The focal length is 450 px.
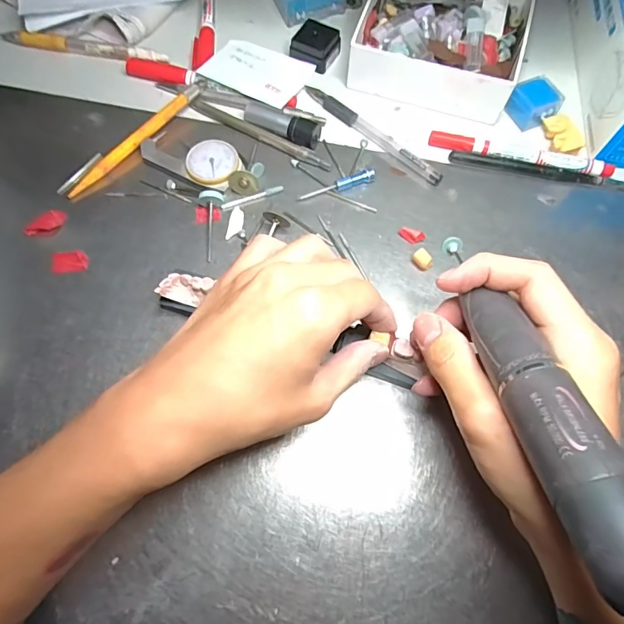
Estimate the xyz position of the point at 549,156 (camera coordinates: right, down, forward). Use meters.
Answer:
(0.178, -0.116, 0.338)

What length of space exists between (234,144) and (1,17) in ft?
0.85

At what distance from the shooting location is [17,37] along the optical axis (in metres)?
0.38

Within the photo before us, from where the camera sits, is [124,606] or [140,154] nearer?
[124,606]

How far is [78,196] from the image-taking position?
1.056 feet

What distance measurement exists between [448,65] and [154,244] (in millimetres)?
254

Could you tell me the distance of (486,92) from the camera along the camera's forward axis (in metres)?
0.34

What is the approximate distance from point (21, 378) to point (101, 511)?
142mm

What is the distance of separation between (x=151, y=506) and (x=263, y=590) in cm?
7.4

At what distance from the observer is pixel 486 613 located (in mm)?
232

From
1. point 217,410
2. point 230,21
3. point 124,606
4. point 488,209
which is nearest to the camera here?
point 217,410

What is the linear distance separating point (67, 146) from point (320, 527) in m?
0.32

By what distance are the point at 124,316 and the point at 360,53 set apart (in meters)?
0.27

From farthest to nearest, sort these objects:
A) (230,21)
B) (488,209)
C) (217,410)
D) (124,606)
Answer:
1. (230,21)
2. (488,209)
3. (124,606)
4. (217,410)

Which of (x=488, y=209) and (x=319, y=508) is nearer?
(x=319, y=508)

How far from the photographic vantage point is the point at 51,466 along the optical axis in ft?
0.59

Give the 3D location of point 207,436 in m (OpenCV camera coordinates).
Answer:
(-0.041, 0.049, 0.177)

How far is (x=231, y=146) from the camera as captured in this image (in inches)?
12.97

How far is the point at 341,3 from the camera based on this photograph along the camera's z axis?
1.311 feet

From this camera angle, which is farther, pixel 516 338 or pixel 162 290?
pixel 162 290

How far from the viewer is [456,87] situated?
13.57 inches

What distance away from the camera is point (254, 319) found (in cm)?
18.7

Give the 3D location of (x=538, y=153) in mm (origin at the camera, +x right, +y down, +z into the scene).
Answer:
(171, -119, 340)
